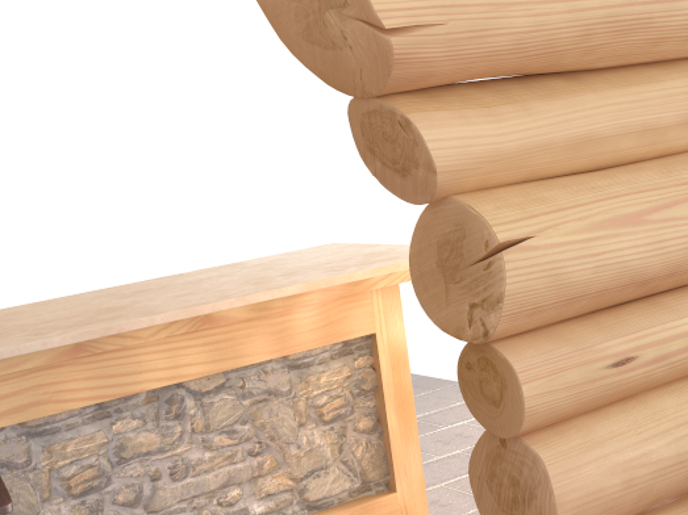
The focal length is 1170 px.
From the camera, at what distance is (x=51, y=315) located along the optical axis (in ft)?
15.9

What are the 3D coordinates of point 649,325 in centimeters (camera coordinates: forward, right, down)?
(378, 98, 22)

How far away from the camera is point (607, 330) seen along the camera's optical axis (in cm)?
370

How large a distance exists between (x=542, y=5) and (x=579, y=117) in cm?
43

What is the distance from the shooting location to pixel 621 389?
371 centimetres

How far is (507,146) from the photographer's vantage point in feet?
11.5

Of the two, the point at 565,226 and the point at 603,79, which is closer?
the point at 565,226

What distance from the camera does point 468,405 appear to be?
3680 millimetres

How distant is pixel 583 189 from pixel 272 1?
1.12 m

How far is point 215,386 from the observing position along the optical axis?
4824 millimetres

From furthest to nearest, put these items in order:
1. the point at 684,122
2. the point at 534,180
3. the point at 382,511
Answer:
the point at 382,511
the point at 684,122
the point at 534,180

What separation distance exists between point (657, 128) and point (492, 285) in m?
0.92

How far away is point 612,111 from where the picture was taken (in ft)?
12.3

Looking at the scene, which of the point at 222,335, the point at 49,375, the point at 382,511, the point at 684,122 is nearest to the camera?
the point at 684,122

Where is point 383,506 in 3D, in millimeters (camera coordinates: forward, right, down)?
(5250, 177, 1120)

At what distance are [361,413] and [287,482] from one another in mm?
484

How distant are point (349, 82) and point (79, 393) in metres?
1.81

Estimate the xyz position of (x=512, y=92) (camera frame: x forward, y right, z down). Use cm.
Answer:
(360, 52, -51)

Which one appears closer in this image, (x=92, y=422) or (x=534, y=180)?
(x=534, y=180)

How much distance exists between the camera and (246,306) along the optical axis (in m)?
4.79

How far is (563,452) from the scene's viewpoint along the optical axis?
3.57 meters

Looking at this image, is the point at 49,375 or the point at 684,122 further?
the point at 49,375

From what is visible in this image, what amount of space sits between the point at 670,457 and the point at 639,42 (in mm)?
1337
